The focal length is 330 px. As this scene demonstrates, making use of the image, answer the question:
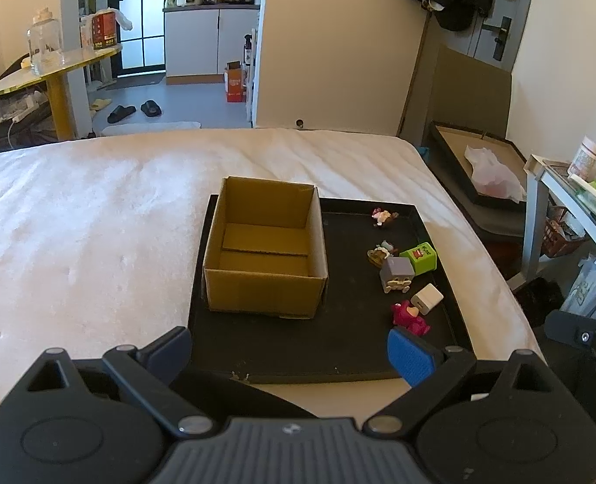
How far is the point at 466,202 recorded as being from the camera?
807 millimetres

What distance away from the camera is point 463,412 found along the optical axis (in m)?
0.058

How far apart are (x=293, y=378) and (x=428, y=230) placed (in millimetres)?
440

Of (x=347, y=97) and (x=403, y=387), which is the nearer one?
(x=403, y=387)

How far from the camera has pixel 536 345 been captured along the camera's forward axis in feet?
1.489

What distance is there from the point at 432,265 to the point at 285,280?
11.41 inches

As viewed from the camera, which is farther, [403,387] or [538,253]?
[538,253]

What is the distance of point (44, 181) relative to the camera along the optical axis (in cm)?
66.1

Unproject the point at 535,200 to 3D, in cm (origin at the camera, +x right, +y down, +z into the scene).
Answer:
(52.5, -9.6, 57.3)

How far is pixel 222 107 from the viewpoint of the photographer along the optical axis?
2.273 meters

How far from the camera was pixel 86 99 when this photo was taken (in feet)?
5.470

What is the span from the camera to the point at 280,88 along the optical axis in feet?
5.679

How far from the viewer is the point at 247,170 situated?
2.471 feet

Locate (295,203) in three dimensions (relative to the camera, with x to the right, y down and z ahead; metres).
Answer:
(-0.004, -0.066, 0.546)

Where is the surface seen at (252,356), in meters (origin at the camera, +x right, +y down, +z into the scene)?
(-0.061, 0.152, 0.410)

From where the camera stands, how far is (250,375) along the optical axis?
0.385 metres

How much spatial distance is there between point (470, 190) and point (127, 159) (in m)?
0.938

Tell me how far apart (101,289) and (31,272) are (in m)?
0.177

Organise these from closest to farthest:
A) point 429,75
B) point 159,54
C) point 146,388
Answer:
point 146,388 < point 429,75 < point 159,54

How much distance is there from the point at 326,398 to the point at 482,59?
1525 millimetres

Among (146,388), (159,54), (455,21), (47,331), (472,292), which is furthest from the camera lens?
(159,54)

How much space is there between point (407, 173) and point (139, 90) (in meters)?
2.760
